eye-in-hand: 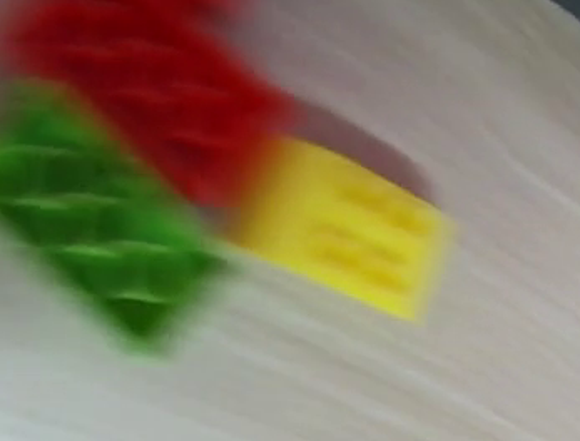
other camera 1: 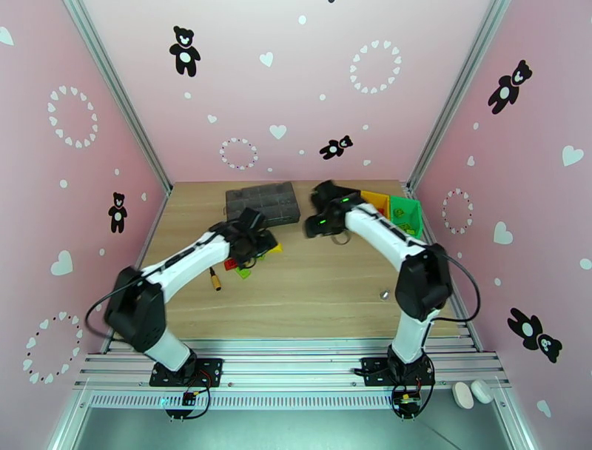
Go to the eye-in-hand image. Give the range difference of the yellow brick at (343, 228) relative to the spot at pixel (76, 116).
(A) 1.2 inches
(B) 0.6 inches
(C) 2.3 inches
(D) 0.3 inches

(A) 1.2 inches

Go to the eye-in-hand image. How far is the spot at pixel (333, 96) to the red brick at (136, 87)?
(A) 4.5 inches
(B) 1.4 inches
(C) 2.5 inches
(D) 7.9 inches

(C) 2.5 inches

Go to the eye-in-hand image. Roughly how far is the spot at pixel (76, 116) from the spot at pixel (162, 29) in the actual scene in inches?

1.1 inches

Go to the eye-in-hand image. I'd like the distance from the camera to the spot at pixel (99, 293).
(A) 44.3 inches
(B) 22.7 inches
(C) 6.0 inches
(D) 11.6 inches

(C) 6.0 inches

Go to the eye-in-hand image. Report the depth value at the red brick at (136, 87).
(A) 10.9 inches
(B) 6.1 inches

(B) 6.1 inches

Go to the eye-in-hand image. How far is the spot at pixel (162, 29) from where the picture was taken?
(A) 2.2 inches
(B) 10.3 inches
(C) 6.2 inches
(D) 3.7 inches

(C) 6.2 inches

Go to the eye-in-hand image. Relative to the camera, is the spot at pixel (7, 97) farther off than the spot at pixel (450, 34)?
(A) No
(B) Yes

(A) No

